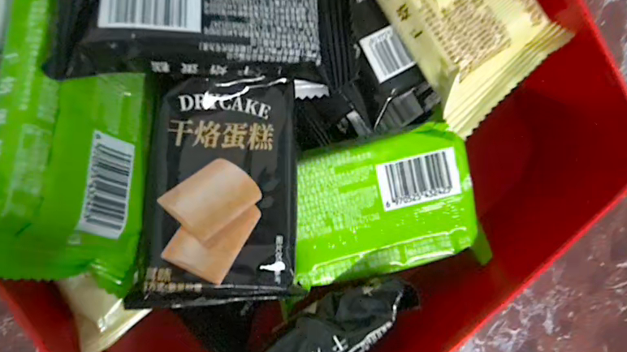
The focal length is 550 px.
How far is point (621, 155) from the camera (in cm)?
18.3
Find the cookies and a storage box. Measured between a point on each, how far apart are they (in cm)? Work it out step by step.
Cookies: pixel (222, 192), depth ≈ 15.8 cm
Storage box: pixel (590, 192), depth ≈ 18.5 cm
Offset in the image plane ≈ 12.2 cm
Depth offset = 18.5 - 15.8 = 2.7 cm
Distance = √(offset in the image plane² + depth offset²) = √(12.2² + 2.7²) = 12.5 cm
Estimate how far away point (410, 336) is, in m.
0.18
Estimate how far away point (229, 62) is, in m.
0.15
